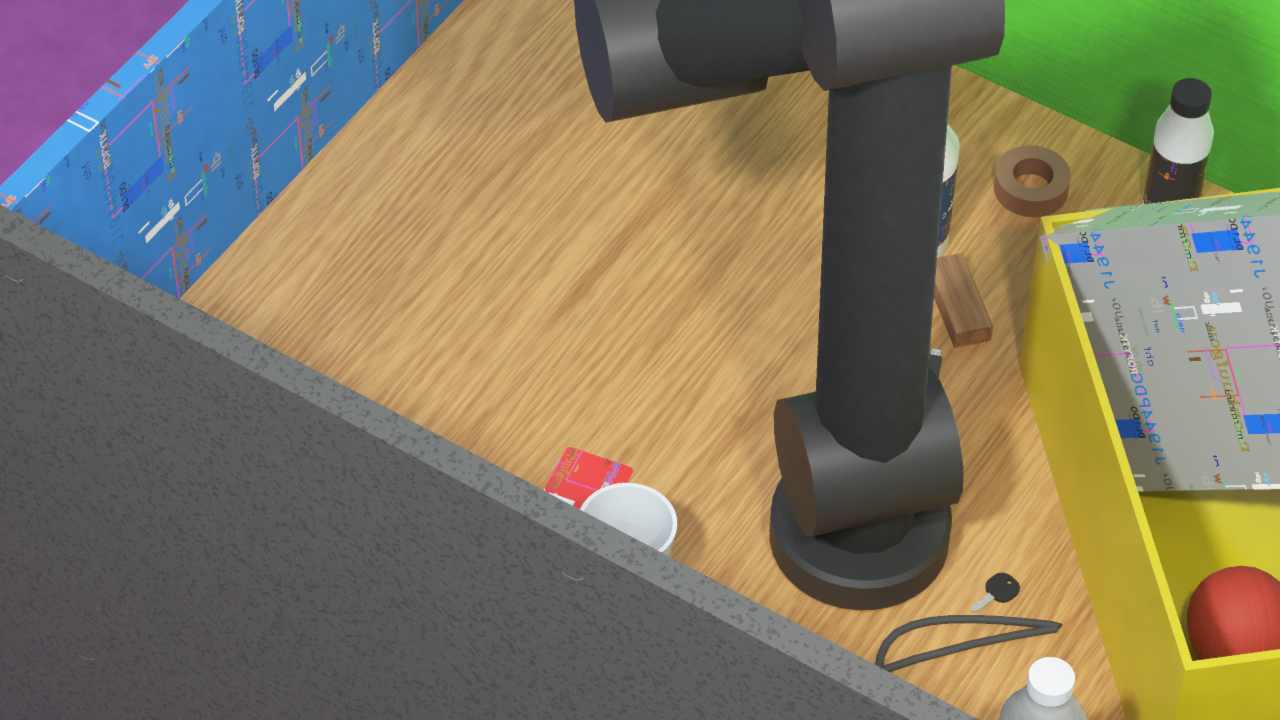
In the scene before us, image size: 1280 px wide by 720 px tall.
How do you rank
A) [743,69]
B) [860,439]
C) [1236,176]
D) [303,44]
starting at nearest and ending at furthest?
[743,69]
[860,439]
[303,44]
[1236,176]

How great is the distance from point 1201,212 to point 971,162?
38.1cm

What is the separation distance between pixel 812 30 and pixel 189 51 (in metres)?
0.575

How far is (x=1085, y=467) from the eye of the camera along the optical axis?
2572 mm

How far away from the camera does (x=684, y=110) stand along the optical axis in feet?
9.538

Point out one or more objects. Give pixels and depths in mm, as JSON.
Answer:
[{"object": "bottle", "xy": [1181, 145], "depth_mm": 2753}]

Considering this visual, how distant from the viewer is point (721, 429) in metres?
2.702

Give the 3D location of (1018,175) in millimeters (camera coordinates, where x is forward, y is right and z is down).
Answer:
(2865, 300, -146)

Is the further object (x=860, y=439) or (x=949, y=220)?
(x=949, y=220)

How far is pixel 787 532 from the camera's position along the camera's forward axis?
8.528 feet

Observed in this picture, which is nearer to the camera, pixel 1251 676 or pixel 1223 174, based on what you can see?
pixel 1251 676

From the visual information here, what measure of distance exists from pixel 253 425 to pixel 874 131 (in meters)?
0.455

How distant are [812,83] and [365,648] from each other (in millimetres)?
888

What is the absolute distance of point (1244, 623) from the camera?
250.5cm

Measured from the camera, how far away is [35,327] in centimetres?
215.5

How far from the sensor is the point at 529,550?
2005mm

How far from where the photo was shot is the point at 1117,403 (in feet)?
8.572

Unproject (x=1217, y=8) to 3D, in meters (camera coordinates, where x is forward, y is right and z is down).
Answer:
(2.937, 0.469, -0.286)
